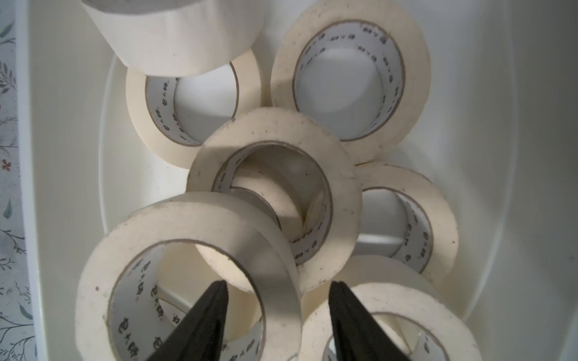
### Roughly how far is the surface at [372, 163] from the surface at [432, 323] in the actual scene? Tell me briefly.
Around 10.5 centimetres, point to point.

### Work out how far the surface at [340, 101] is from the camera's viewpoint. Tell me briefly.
The camera is 19.1 centimetres from the surface at [340, 101].

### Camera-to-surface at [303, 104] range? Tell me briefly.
Depth: 19.5 centimetres.

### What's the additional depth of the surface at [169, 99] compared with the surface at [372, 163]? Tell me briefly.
4.7 centimetres farther.

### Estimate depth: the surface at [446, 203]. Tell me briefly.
15.6 centimetres from the camera.

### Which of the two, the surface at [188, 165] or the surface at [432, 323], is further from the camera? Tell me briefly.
That would be the surface at [188, 165].

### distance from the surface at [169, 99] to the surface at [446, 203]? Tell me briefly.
My estimate is 26.4 centimetres.

